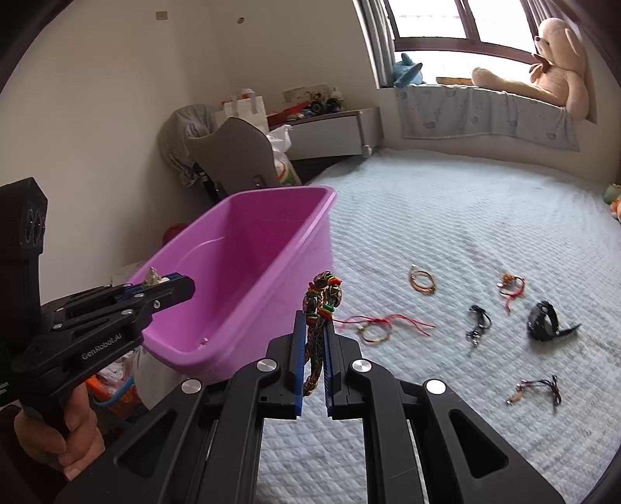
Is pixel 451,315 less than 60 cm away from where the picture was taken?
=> Yes.
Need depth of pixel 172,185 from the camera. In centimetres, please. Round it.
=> 117 cm.
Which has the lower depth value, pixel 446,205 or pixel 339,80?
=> Pixel 446,205.
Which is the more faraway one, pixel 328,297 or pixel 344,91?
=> Pixel 344,91.
